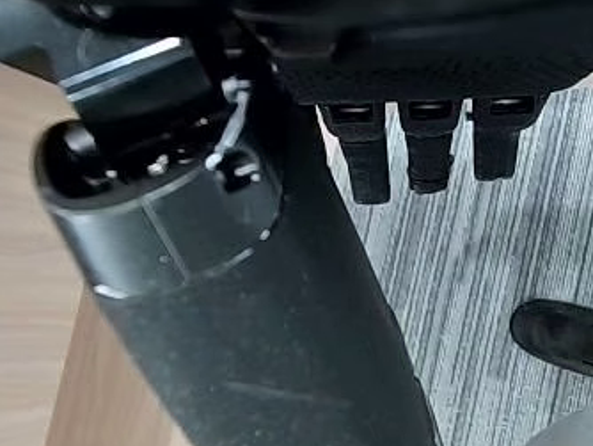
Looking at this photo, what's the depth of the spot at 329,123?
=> 115mm
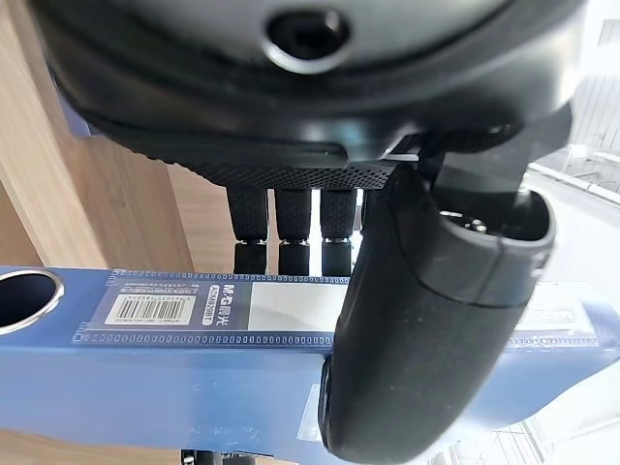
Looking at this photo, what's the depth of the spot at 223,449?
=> 170mm
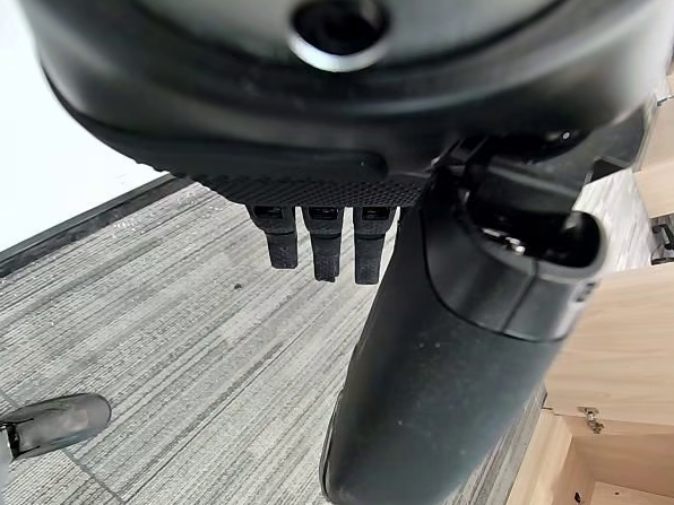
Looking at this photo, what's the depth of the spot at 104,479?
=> 494mm
